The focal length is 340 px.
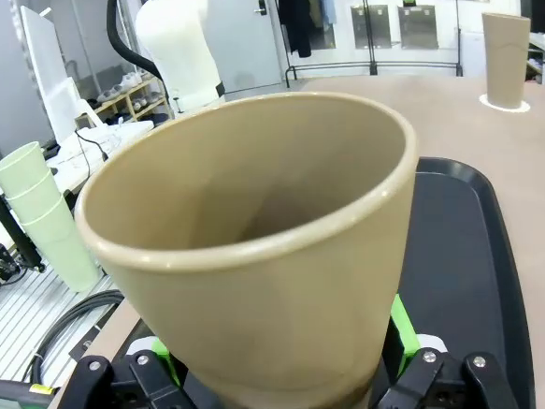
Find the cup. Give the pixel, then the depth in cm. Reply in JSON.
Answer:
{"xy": [261, 266], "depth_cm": 5.0}

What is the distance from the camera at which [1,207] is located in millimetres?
389

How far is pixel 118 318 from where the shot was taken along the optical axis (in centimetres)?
25.2

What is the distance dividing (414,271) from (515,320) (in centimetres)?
8.6

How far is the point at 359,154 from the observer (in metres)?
0.10

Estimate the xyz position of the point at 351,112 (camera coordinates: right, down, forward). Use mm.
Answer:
(24, -28, 98)

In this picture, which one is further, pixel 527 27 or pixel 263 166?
pixel 527 27

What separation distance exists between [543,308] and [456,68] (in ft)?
12.44

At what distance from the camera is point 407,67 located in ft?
10.94

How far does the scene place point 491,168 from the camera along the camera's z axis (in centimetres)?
32.6

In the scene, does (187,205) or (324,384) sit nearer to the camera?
(324,384)

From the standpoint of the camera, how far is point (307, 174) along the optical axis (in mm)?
119

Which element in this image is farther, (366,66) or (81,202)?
(366,66)

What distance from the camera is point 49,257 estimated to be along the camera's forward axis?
458mm

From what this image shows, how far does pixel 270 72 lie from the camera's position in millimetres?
3821

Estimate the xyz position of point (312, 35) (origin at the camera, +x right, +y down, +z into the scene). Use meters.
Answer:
(0.432, -1.855, 3.391)

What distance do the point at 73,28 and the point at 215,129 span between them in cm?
396.0

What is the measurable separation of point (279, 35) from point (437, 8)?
70.27 inches
